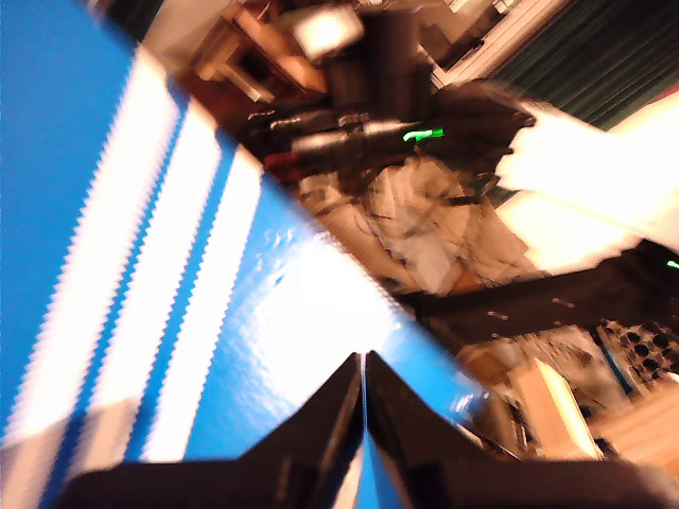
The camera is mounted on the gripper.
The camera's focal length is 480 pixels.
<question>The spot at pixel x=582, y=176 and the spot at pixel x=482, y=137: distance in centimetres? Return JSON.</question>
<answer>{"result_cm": 9.1}</answer>
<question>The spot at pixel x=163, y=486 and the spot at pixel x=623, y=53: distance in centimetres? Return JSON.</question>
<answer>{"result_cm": 286.3}</answer>
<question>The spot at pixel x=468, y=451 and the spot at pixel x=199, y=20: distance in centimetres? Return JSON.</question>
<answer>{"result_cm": 122.6}</answer>
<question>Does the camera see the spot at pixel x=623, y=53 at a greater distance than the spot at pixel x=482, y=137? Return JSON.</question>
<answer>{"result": true}</answer>
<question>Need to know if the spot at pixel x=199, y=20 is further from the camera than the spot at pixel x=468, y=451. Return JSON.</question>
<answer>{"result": true}</answer>
